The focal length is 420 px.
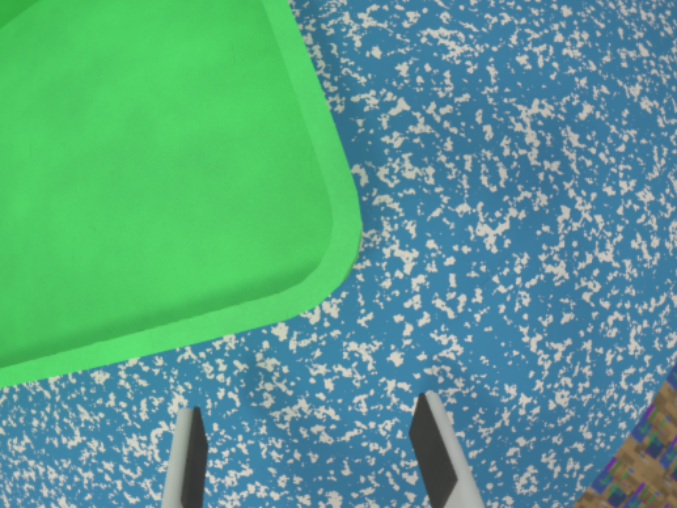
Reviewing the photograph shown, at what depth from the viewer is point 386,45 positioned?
0.15 m

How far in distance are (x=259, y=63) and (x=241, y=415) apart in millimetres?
139

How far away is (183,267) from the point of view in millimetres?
153

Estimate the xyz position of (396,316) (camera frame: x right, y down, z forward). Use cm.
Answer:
(2.1, 2.2, 15.1)

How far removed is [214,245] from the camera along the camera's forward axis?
0.15m

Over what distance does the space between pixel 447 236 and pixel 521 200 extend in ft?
0.11

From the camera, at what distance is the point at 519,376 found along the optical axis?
148 millimetres

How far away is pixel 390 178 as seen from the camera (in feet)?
0.50

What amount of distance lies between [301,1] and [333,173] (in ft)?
0.33

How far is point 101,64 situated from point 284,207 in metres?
0.11

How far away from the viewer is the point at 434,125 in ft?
0.50

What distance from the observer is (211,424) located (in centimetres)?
15.4

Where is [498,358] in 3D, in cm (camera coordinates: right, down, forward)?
(6.1, 3.8, 14.8)

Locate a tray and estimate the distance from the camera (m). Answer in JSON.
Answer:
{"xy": [87, 174], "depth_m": 0.157}

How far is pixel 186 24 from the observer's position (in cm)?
15.6
